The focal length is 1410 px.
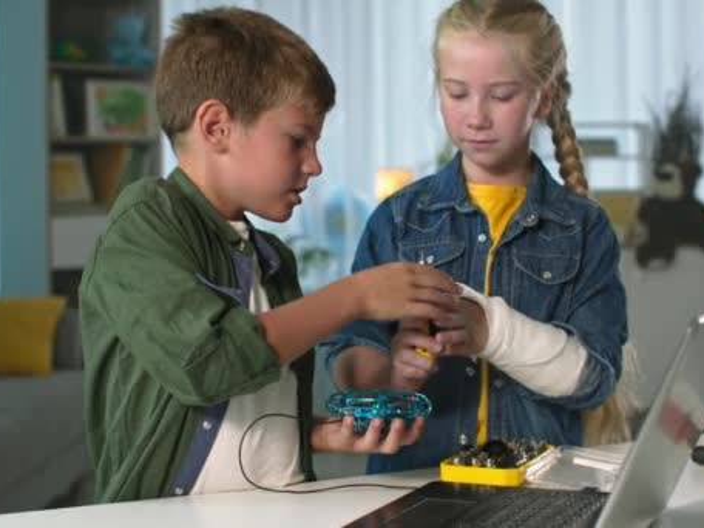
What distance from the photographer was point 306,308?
4.55ft

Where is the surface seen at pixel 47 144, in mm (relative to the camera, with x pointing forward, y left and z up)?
(5641, 1218, 478)

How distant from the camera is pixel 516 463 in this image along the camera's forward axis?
1.46m

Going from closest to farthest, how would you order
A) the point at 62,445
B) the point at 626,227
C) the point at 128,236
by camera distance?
the point at 128,236, the point at 62,445, the point at 626,227

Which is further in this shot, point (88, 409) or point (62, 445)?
point (62, 445)

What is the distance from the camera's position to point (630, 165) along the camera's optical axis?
18.9ft

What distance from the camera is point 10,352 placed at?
484 centimetres

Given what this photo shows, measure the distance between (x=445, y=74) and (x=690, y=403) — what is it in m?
0.65

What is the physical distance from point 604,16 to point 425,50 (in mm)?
773

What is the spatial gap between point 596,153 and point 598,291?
13.1 ft

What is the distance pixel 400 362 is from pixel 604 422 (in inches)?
17.0

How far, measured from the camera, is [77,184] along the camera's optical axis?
232 inches

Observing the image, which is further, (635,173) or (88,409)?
(635,173)

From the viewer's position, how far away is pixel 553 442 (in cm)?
179

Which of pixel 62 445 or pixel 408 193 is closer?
pixel 408 193

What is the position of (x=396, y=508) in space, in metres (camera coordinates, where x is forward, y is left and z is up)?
(1.32, -0.04, -0.23)

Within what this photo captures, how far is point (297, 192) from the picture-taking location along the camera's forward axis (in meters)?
1.54

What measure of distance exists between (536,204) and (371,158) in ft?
14.3

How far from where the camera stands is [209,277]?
4.89 feet

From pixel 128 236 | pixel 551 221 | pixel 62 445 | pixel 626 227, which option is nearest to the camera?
pixel 128 236

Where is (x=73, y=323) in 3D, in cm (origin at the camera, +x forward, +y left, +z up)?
(502, 99, -21)

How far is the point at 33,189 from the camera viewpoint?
18.5ft

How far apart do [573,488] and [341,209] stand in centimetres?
472
